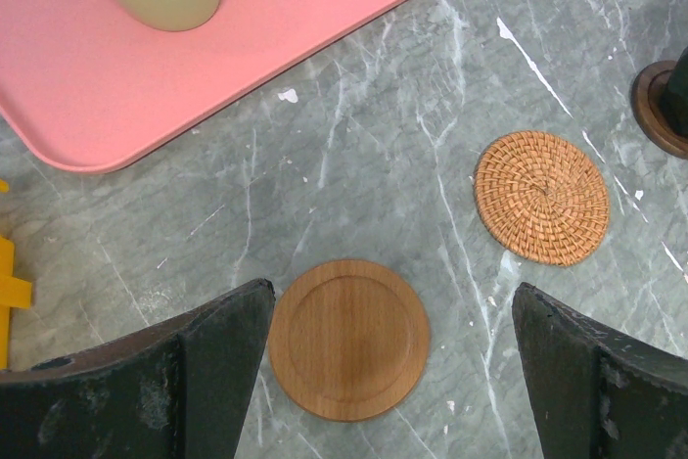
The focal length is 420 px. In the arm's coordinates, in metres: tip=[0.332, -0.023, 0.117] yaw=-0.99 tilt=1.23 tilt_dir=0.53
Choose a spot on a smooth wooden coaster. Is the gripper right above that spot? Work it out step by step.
Smooth wooden coaster: pixel (347, 339)
Spot straight below the gripper: (370, 324)
Gap right in the image ≈ -0.012 m
Gap up in the image ≈ -0.009 m
Image right, in the arm's axes = (cos(yaw), sin(yaw)) = (cos(-0.99), sin(-0.99)) = (0.549, -0.836)
Image up, in the arm's axes = (-sin(yaw), cos(yaw)) = (0.836, 0.549)
Move = gap right · image right + gap up · image up = -0.012 · (0.549, -0.836) + (-0.009) · (0.836, 0.549) = (-0.014, 0.005) m
New position = tip + move = (0.332, -0.023) + (-0.014, 0.005) = (0.318, -0.018) m
Length of the move = √((-0.014)² + 0.005²) = 0.015 m
Lined up (within 0.02 m)? 0.015 < 0.02, so yes
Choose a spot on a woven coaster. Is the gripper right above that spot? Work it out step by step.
Woven coaster: pixel (542, 197)
Spot straight below the gripper: (370, 324)
Gap right in the image ≈ 0.114 m
Gap up in the image ≈ 0.089 m
Image right, in the arm's axes = (cos(yaw), sin(yaw)) = (cos(-0.99), sin(-0.99)) = (0.549, -0.836)
Image up, in the arm's axes = (-sin(yaw), cos(yaw)) = (0.836, 0.549)
Move = gap right · image right + gap up · image up = 0.114 · (0.549, -0.836) + 0.089 · (0.836, 0.549) = (0.137, -0.046) m
New position = tip + move = (0.332, -0.023) + (0.137, -0.046) = (0.469, -0.069) m
Length of the move = √(0.137² + (-0.046)²) = 0.145 m
Lined up (within 0.02 m)? 0.145 ≥ 0.02, so no
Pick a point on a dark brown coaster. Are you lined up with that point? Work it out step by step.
Dark brown coaster: pixel (669, 122)
Spot straight below the gripper: (370, 324)
Gap right in the image ≈ 0.226 m
Gap up in the image ≈ 0.160 m
Image right, in the arm's axes = (cos(yaw), sin(yaw)) = (cos(-0.99), sin(-0.99)) = (0.549, -0.836)
Image up, in the arm's axes = (-sin(yaw), cos(yaw)) = (0.836, 0.549)
Move = gap right · image right + gap up · image up = 0.226 · (0.549, -0.836) + 0.160 · (0.836, 0.549) = (0.258, -0.101) m
New position = tip + move = (0.332, -0.023) + (0.258, -0.101) = (0.590, -0.124) m
Length of the move = √(0.258² + (-0.101)²) = 0.277 m
Lined up (within 0.02 m)? 0.277 ≥ 0.02, so no
